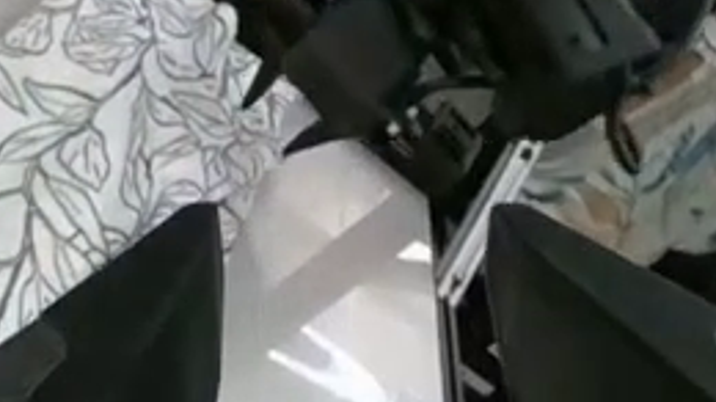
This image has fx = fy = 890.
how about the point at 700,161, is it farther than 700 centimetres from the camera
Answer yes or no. No
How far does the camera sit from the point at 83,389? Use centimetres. 6.3 centimetres from the camera.
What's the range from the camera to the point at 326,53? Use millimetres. About 462 millimetres.
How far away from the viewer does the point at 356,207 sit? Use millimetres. About 663 millimetres from the camera.
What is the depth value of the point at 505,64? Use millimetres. Depth: 439 millimetres.
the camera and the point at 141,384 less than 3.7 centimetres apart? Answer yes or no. No
